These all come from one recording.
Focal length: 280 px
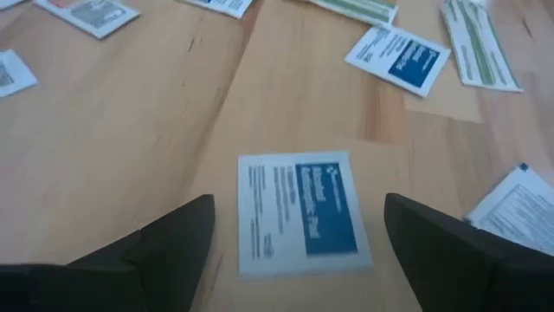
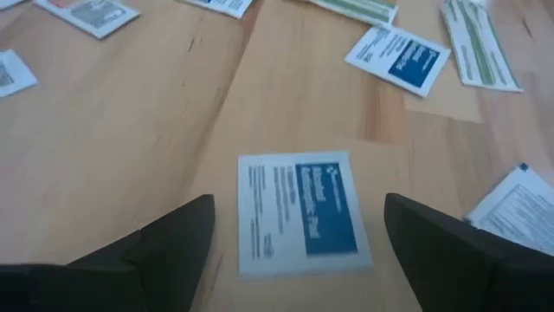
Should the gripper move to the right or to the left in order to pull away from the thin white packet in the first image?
left
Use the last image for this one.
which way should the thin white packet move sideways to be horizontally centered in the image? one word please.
left
